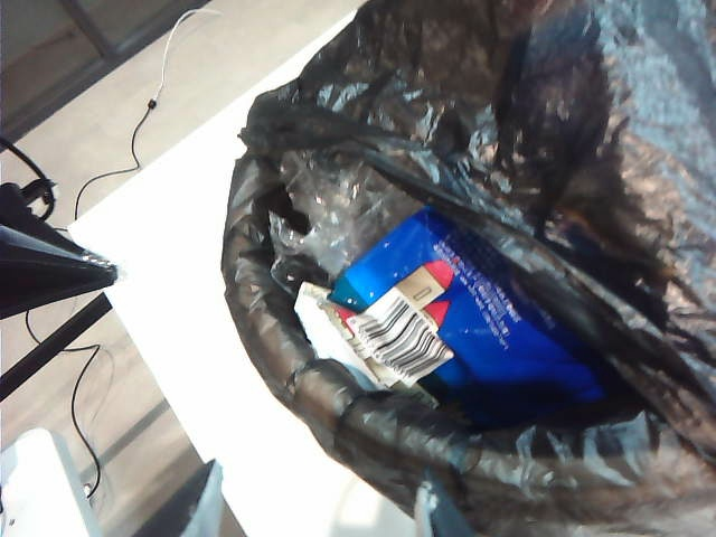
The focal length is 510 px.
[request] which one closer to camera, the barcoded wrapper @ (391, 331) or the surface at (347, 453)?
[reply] The surface at (347, 453)
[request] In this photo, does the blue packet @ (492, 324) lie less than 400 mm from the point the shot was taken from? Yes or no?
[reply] Yes
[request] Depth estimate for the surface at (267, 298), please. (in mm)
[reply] About 188 mm
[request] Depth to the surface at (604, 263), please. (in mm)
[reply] About 139 mm
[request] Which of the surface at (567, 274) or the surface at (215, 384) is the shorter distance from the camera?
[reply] The surface at (567, 274)
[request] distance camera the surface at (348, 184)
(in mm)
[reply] About 192 mm
